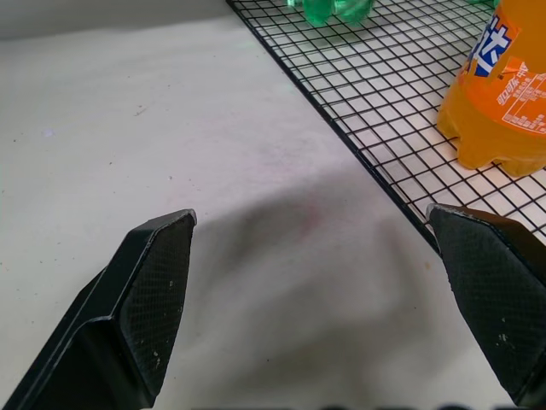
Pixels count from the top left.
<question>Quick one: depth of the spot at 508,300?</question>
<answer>It's about 7 cm away.</answer>
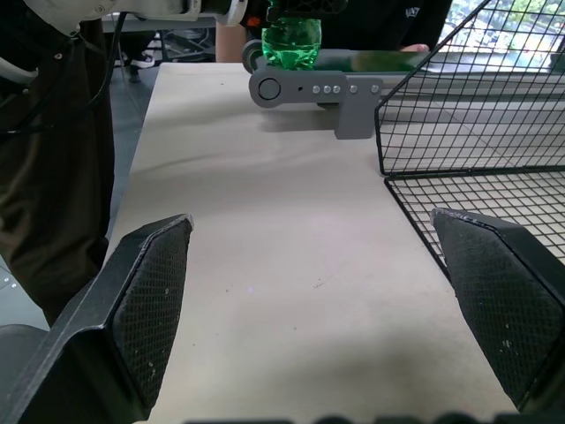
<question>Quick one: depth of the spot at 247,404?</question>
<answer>It's about 16 cm away.</answer>
